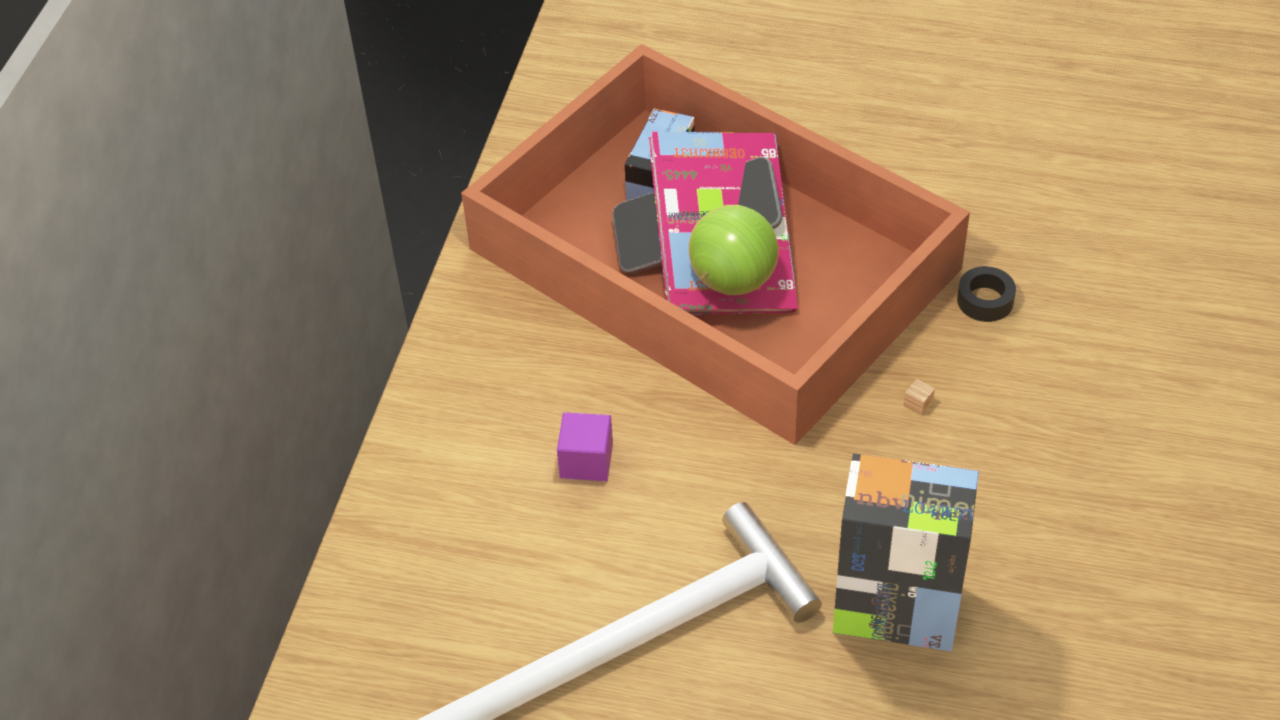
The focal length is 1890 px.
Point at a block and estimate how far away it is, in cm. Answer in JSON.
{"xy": [585, 446], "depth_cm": 157.5}
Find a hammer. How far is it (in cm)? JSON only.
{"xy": [652, 621], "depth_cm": 148.3}
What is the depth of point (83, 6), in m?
1.670
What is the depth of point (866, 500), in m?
1.389
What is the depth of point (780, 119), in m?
1.773
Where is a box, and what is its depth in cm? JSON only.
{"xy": [903, 551], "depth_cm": 139.3}
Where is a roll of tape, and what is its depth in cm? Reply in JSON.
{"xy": [983, 306], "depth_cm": 168.9}
